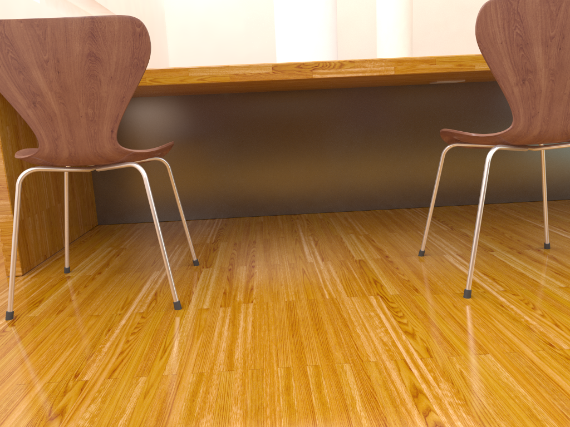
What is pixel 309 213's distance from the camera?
7.50ft

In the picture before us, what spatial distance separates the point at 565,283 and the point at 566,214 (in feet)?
2.93

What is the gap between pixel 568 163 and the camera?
2292 millimetres

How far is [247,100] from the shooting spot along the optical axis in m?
2.17

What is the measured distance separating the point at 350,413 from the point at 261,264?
817mm

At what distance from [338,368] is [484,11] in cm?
82

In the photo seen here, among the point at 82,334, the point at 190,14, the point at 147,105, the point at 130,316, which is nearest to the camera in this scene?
the point at 82,334

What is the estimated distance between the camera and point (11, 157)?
1.52 metres

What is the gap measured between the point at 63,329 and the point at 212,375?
439 mm

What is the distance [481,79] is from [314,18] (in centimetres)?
155

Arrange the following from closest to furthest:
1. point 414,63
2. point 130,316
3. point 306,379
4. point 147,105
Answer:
point 306,379 → point 130,316 → point 414,63 → point 147,105

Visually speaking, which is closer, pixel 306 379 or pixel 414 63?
pixel 306 379

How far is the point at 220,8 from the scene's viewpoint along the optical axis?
7.30 meters

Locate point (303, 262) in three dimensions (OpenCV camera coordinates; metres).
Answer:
(0.06, 0.15, 1.55)

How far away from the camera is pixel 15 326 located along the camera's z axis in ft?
3.81

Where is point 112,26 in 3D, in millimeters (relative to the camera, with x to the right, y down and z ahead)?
(-379, -411, 1083)

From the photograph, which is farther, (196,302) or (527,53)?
(196,302)

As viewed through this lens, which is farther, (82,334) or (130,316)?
(130,316)

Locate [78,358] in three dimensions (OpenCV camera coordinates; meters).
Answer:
(-0.41, 0.29, 0.99)

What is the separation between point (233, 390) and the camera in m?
0.85

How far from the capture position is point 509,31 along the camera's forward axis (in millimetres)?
1093

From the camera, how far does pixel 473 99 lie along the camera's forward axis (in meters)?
2.22

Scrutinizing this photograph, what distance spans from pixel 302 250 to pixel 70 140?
0.83m
